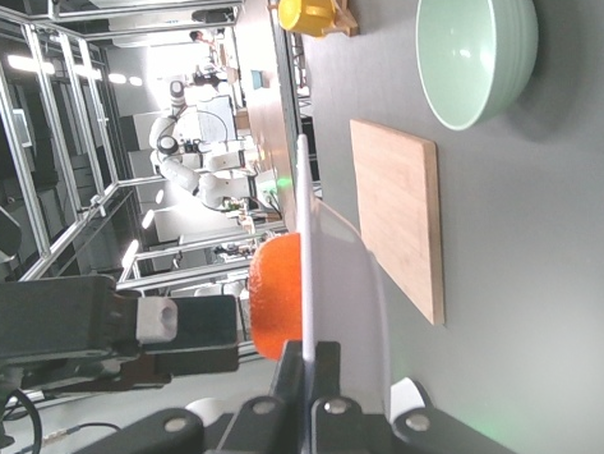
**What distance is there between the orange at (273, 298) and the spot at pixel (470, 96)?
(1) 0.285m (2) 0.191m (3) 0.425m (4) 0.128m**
(1)

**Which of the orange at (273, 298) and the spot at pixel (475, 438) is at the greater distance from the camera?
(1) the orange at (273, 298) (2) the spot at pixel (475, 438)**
(1)

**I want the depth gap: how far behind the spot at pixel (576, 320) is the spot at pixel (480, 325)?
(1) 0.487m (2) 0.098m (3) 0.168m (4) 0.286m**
(3)

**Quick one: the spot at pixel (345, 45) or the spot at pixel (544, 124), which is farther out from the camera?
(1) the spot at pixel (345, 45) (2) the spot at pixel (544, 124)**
(1)

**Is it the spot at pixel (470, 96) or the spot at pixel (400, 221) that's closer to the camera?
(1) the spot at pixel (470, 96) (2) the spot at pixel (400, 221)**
(1)

